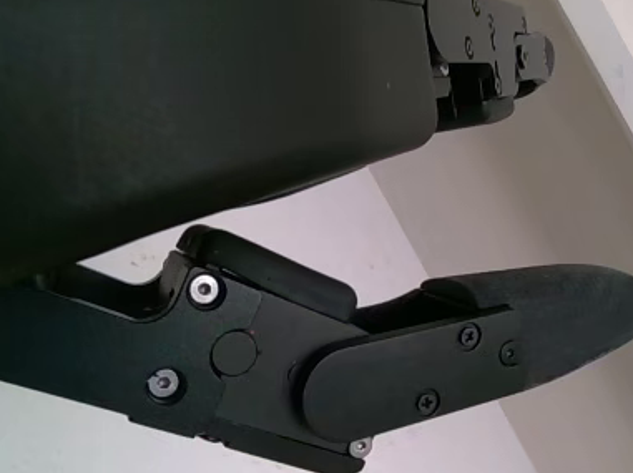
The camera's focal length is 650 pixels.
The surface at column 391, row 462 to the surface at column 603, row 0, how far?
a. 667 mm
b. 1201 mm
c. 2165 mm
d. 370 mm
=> d.
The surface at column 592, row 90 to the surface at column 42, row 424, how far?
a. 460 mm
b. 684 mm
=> a.
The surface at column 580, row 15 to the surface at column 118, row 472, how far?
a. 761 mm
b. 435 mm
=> b.
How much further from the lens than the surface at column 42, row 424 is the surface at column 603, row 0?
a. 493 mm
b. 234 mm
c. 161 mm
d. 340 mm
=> b.
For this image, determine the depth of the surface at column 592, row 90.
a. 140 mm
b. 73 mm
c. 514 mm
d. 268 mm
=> c.
